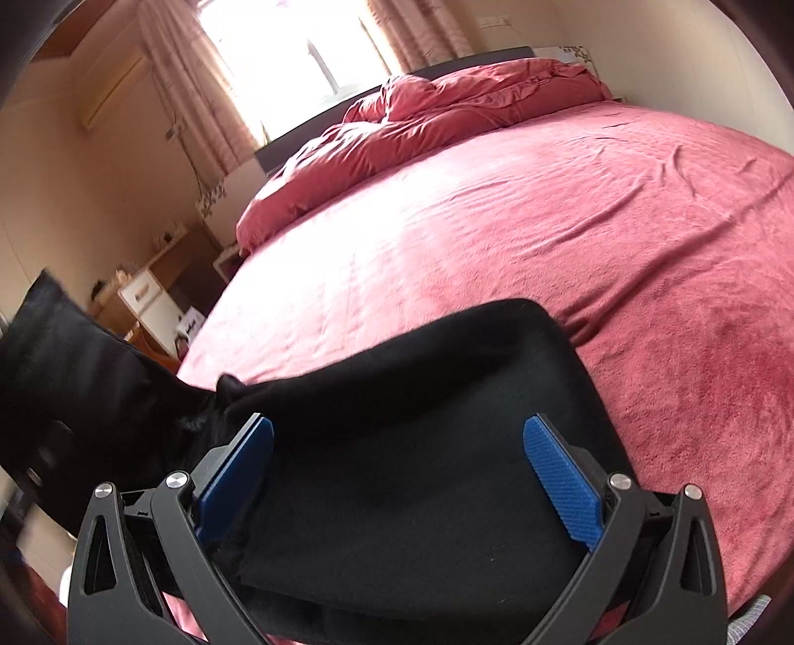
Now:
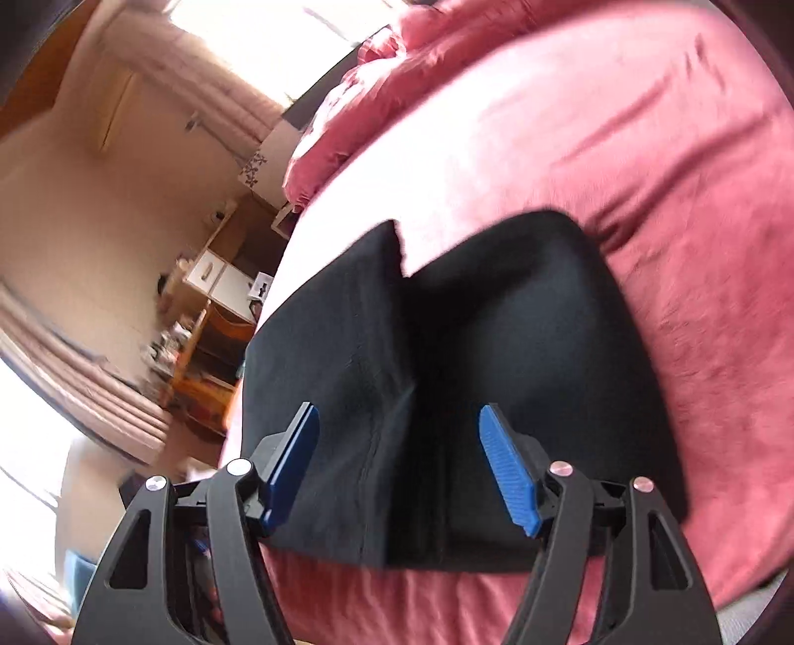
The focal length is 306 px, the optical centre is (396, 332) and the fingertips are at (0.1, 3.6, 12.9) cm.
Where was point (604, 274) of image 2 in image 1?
[577, 364]
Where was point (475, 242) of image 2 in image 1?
[451, 322]
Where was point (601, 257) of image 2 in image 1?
[573, 349]
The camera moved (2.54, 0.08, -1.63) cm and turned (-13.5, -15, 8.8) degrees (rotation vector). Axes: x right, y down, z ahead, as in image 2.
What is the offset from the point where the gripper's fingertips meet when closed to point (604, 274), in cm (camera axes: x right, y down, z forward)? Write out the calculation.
In image 1: (577, 364)
Lens distortion: too large to triangulate
Depth by eye ~ 13.1 cm
Right of the camera ~ 10.9 cm
Down from the camera ~ -3.1 cm
Offset = (right, down, depth) - fingertips = (10.9, -3.1, 13.1) - (0.1, 3.6, 12.9) = (10.8, -6.7, 0.2) cm
Would the fingertips close on that exact spot? no
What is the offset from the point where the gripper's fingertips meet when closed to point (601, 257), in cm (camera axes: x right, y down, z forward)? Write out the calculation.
In image 1: (573, 349)
Lens distortion: too large to triangulate
Depth by eye ~ 13.8 cm
Right of the camera ~ 11.3 cm
Down from the camera ~ -4.2 cm
Offset = (right, down, depth) - fingertips = (11.3, -4.2, 13.8) - (0.1, 3.6, 12.9) = (11.2, -7.8, 0.9) cm
Would the fingertips close on that exact spot? no
